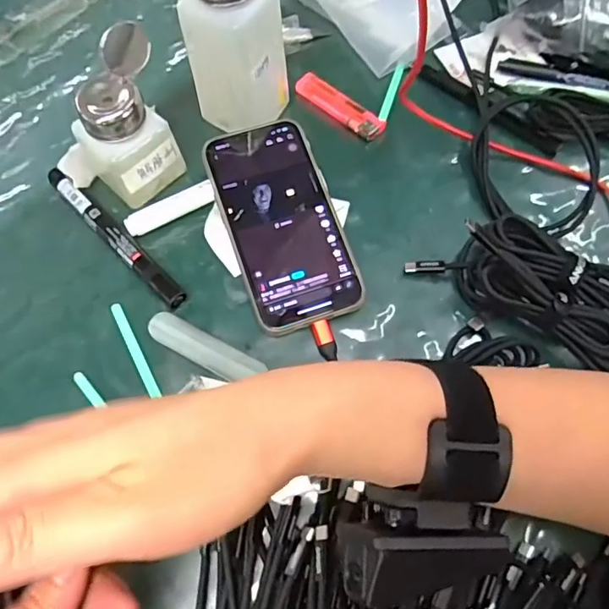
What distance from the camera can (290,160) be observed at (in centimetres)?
36.1

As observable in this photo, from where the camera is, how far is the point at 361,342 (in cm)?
33.1

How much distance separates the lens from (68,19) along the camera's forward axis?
45.8 cm

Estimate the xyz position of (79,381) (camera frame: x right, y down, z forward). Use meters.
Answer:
(-0.143, 0.048, 0.325)

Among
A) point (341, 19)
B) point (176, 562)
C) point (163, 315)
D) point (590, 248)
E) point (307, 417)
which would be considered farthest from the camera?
point (341, 19)

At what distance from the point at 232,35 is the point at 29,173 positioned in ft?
0.64

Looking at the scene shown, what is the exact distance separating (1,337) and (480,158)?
35.5cm

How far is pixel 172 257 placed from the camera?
0.36 metres

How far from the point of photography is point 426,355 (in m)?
0.33

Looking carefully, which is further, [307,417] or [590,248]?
[590,248]

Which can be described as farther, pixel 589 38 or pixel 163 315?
pixel 589 38

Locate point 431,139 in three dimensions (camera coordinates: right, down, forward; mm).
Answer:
(98, -127, 396)

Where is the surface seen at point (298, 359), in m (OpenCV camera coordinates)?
(-0.004, 0.035, 0.333)

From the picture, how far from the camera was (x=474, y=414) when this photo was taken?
195mm

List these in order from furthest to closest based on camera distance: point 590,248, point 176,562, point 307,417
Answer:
point 590,248 → point 176,562 → point 307,417

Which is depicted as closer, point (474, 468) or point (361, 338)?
point (474, 468)

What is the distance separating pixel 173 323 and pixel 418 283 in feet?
0.54

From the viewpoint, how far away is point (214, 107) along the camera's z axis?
38.4 centimetres

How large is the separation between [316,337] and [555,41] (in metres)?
0.31

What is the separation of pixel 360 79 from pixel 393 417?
337 millimetres

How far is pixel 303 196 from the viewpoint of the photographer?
35.3 cm

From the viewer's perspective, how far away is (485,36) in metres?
0.43

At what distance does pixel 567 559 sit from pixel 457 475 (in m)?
0.14
